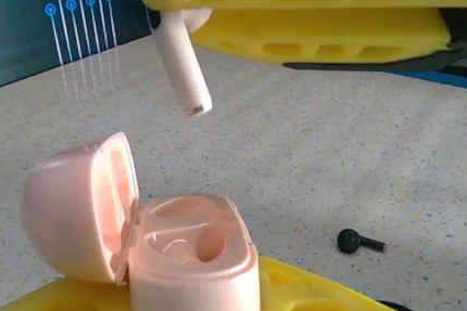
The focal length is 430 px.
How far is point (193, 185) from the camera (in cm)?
37.2
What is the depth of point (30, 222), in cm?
6.4
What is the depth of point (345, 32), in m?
0.088
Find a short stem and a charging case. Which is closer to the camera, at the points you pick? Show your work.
Short stem: pixel (358, 241), depth: about 29.2 cm
Charging case: pixel (191, 301), depth: about 5.6 cm
Comparison: 5.6 < 29.2
Closer: charging case
